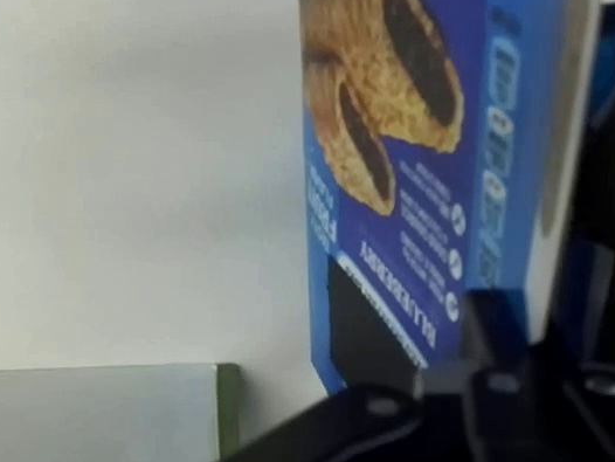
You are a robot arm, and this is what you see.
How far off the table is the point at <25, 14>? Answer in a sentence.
Measured up from the table, the point at <25, 14> is at 0.0 in.
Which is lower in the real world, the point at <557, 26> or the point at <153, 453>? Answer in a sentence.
Of the point at <557, 26> and the point at <153, 453>, the point at <153, 453> is lower.
